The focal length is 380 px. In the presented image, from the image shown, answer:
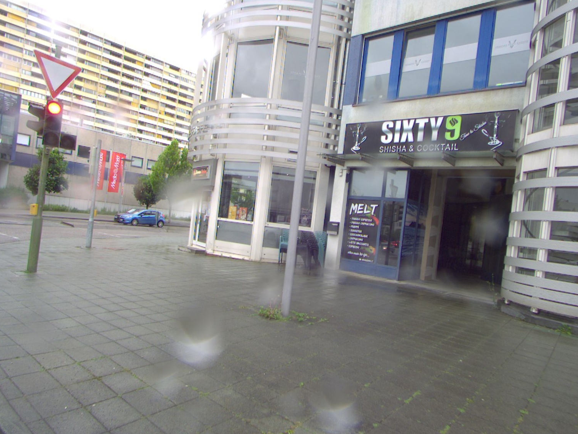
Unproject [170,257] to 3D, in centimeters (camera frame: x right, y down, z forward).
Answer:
(-362, 117, 1144)

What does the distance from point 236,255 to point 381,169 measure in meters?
5.43

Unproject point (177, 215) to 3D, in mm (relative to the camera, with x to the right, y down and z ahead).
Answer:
(-18192, -264, 61384)

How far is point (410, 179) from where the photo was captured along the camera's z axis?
10669mm

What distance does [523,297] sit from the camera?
7016 mm

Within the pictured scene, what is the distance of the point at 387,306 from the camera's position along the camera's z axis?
7.01 meters

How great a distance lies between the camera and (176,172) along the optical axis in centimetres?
4266

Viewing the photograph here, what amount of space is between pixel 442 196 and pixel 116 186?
44.9m

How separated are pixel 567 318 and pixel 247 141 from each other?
923cm

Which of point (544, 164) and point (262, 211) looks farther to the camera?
point (262, 211)

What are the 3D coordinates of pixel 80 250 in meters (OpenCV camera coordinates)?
(-6.15, 0.94, 11.02)

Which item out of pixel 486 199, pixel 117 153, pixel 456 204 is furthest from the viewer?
pixel 117 153

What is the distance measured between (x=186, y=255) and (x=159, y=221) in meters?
22.9

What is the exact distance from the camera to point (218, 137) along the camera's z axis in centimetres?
1337

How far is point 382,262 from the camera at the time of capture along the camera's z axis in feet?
35.9

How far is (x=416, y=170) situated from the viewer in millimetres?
10932

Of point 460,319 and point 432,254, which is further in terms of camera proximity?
point 432,254

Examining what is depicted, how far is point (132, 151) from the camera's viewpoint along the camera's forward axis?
184ft

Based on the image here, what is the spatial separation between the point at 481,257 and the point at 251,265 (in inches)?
430

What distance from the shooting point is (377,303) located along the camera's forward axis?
23.6 feet

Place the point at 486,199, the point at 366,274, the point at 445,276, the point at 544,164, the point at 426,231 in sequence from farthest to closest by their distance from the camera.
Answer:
1. the point at 486,199
2. the point at 445,276
3. the point at 426,231
4. the point at 366,274
5. the point at 544,164

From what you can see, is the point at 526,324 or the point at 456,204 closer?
the point at 526,324

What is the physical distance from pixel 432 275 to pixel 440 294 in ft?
11.2
